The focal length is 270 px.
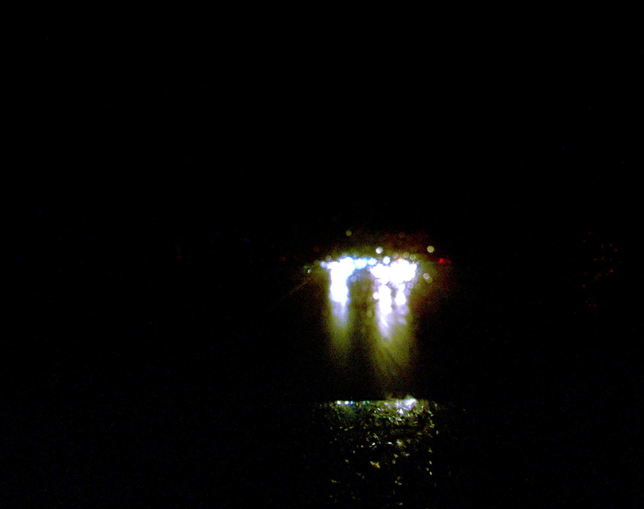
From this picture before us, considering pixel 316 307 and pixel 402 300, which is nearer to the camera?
pixel 316 307

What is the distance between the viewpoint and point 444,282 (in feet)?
70.4

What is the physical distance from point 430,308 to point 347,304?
2.83m

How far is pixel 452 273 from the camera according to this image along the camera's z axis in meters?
23.8

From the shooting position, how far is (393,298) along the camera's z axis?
11.7 metres

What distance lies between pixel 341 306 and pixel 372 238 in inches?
279

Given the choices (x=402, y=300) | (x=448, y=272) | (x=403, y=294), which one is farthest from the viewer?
(x=448, y=272)

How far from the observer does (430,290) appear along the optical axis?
49.1ft

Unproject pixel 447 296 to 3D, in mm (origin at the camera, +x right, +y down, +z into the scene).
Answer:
(5740, 1912, 12298)

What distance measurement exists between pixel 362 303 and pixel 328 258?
68.7 metres

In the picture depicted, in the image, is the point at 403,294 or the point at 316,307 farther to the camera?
the point at 403,294

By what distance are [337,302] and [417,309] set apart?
2911 millimetres

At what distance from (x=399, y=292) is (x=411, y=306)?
14.3ft

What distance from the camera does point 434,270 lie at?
28.5 m

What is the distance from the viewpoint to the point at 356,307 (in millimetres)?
9300

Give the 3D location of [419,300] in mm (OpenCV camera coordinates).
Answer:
(3987, 1896, 11104)

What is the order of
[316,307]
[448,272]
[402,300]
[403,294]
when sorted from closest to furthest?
[316,307]
[402,300]
[403,294]
[448,272]

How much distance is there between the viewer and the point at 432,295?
12.7 metres

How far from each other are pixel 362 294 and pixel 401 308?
3744mm

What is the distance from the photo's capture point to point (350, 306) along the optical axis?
31.2 feet

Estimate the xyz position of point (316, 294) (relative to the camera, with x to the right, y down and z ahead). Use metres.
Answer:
(-0.28, 1.92, 13.38)

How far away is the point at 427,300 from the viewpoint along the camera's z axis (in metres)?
10.9
